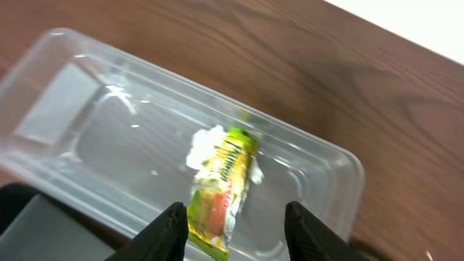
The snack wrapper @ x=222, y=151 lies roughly 15 centimeters from the fingertips.
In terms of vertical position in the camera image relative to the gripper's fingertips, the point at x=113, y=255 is further down.
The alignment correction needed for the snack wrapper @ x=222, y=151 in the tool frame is 1 centimeter left and 5 centimeters down.
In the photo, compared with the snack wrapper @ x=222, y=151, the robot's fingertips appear lower.
